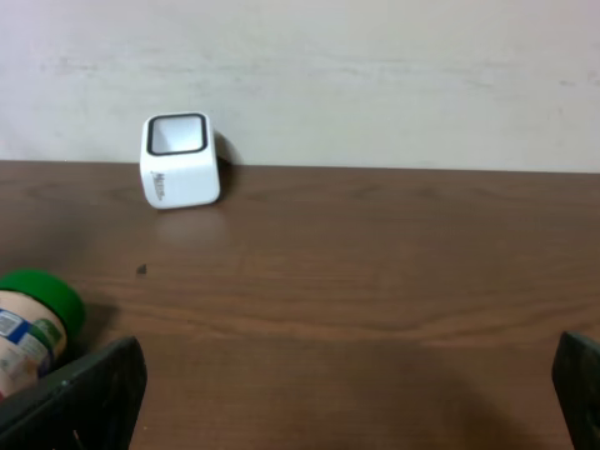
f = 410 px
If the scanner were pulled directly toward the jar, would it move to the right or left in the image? left
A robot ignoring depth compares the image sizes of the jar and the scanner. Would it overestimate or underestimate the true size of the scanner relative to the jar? underestimate
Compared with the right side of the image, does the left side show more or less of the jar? more
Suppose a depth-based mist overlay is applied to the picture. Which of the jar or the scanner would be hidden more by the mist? the scanner
